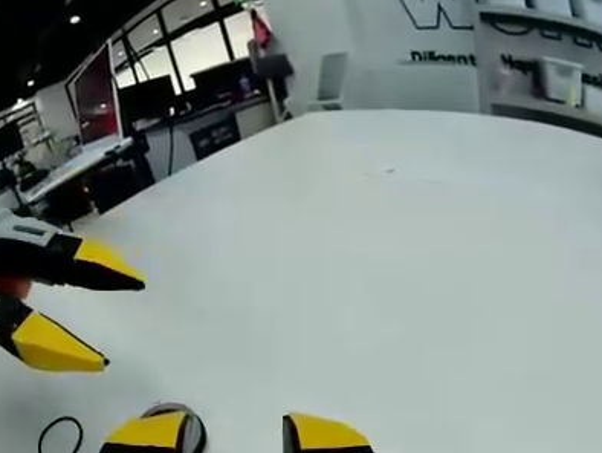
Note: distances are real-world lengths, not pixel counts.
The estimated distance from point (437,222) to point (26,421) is 17.1 in.
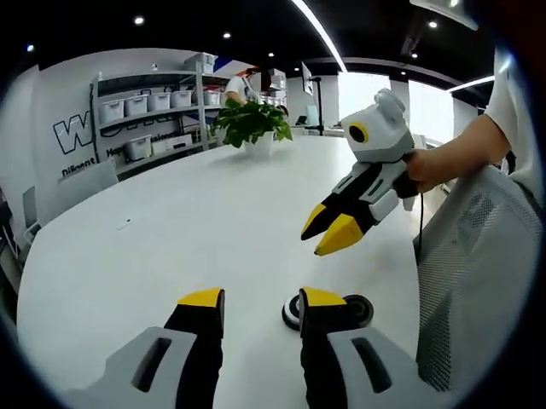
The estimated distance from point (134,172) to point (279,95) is 150.1 in.
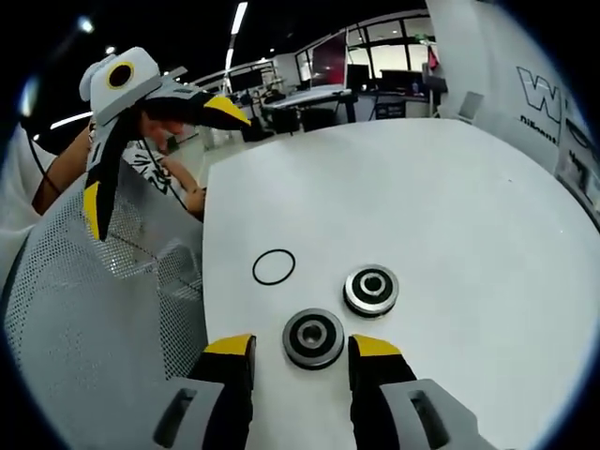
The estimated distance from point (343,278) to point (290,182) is 7.8 in.
